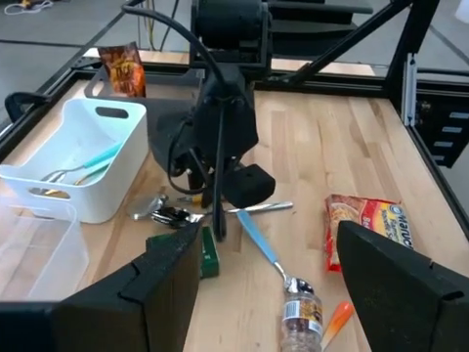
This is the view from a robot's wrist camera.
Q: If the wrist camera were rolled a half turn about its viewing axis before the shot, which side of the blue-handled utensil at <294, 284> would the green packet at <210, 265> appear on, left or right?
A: Right.
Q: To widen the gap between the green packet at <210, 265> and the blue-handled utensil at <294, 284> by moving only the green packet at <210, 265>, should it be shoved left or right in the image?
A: Left.
